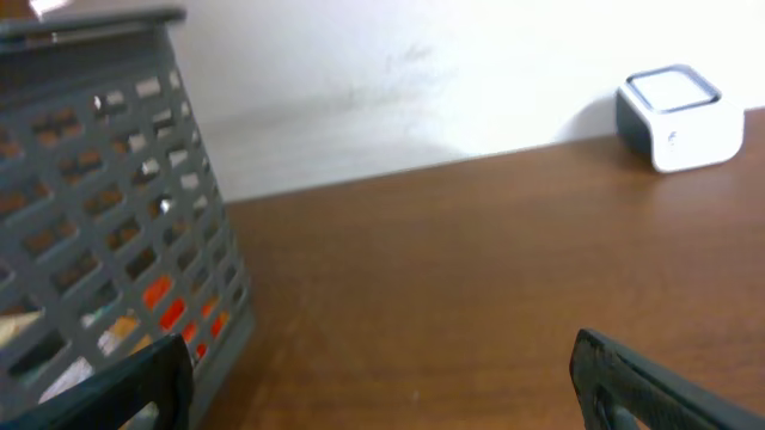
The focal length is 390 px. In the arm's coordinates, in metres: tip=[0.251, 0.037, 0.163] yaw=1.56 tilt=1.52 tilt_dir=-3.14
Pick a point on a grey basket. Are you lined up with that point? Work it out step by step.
Grey basket: pixel (121, 258)
Going straight down, the gripper lands: below the image
Error right in the image ≈ -0.170 m
Error up in the image ≈ 0.126 m
Image right, in the arm's axes = (cos(yaw), sin(yaw)) = (cos(1.56), sin(1.56)) = (0.011, 1.000)
Image up, in the arm's axes = (-sin(yaw), cos(yaw)) = (-1.000, 0.011)
Move = error right * image right + error up * image up = -0.170 * (0.011, 1.000) + 0.126 * (-1.000, 0.011) = (-0.128, -0.169) m
Target = tip + move = (0.251, 0.037) + (-0.128, -0.169) = (0.123, -0.132) m
Length of the move = sqrt((-0.128)^2 + (-0.169)^2) = 0.212 m
Lined up (within 0.02 m)? 0.212 >= 0.02, so no
